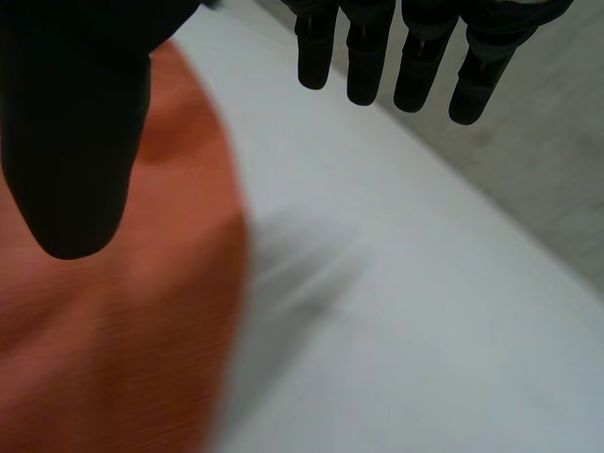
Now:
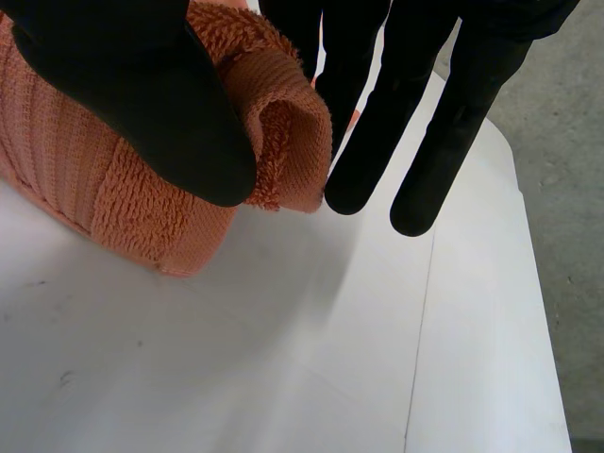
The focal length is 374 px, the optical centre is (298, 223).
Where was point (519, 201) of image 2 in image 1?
out of view
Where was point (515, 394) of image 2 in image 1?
out of view
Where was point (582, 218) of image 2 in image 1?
out of view
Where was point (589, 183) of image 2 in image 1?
out of view
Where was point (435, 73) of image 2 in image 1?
[583, 283]
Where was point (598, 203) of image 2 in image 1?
out of view
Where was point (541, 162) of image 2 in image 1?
out of view
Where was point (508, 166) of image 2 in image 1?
out of view
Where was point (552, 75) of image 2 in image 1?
out of view
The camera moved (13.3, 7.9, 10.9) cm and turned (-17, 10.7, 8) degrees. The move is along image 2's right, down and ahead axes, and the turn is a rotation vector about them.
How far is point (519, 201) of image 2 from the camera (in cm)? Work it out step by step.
Match in image 1: out of view, so can't triangulate
Depth by eye ≈ 43.2 cm
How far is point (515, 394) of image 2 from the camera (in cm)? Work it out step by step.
Match in image 1: out of view, so can't triangulate
Depth by eye ≈ 23.1 cm
